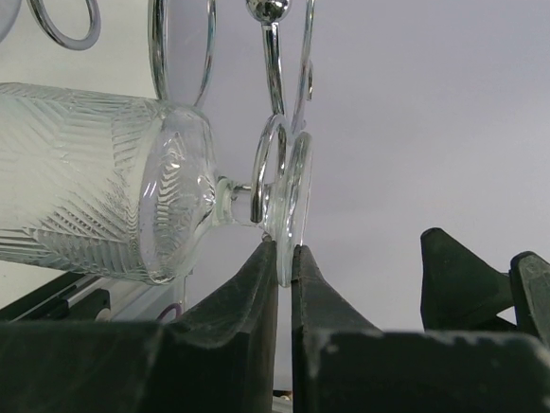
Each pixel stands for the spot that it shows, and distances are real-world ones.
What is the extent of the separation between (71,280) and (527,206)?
23.04 inches

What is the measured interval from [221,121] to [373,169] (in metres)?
0.233

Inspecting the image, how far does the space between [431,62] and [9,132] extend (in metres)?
0.501

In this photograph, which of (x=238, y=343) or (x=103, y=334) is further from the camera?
(x=238, y=343)

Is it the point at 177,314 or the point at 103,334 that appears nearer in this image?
the point at 103,334

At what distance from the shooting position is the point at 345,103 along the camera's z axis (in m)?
0.555

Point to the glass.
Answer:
(72,181)

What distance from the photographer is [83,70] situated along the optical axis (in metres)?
0.400

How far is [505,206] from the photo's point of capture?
561mm

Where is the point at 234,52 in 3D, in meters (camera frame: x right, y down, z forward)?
(-0.055, -0.213, 0.571)

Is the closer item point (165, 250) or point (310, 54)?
point (165, 250)

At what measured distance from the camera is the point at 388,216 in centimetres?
59.3

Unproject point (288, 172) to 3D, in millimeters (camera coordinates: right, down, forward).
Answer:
(5, -11, 136)

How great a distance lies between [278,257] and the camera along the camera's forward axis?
0.138 meters

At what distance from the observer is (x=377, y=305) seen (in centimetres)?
64.9

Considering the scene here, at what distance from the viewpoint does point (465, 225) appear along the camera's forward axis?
0.579 metres

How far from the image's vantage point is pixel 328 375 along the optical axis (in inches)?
1.21

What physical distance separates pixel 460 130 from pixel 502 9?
0.494 ft
